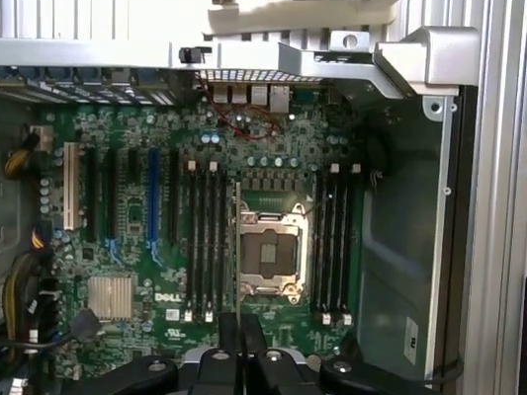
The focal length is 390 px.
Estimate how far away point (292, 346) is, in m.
0.397
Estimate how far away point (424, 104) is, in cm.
23.3
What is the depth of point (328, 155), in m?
0.383
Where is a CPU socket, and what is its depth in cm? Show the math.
Pixel: (275, 238)
Endpoints: (274, 213), (274, 294)
Size in the image = 294 − 213 = 81 px
Real size ≈ 8.2 cm
Distance = focal length × real size ÷ size in the image = 390 × 8.2 ÷ 81 = 39.5 cm
